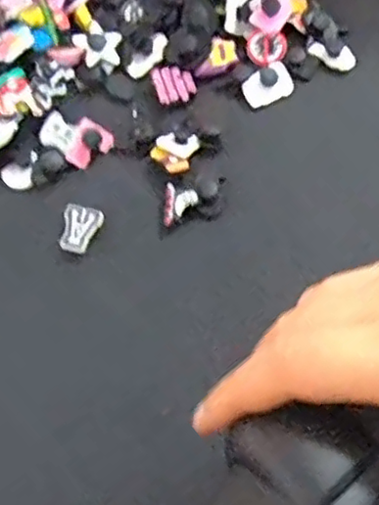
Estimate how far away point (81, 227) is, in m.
0.341
